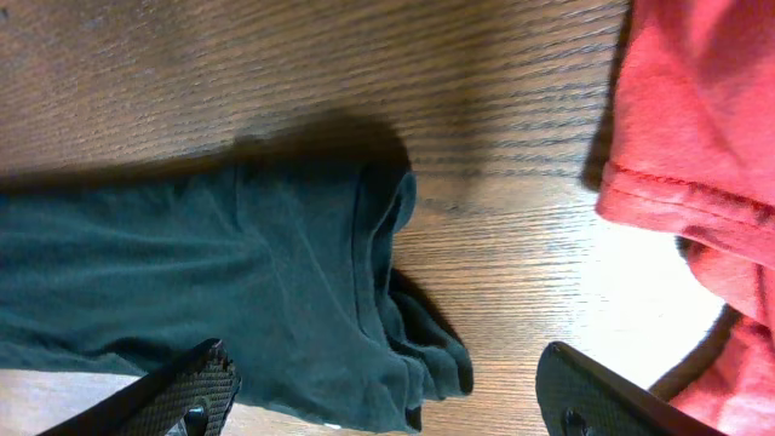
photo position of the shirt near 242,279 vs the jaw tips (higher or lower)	Higher
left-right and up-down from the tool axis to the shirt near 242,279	Left: 61 millimetres, then down: 24 millimetres
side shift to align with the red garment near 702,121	Right: 74 millimetres
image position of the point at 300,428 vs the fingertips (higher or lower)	Lower
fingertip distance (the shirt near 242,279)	96 millimetres
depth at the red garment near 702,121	90 millimetres
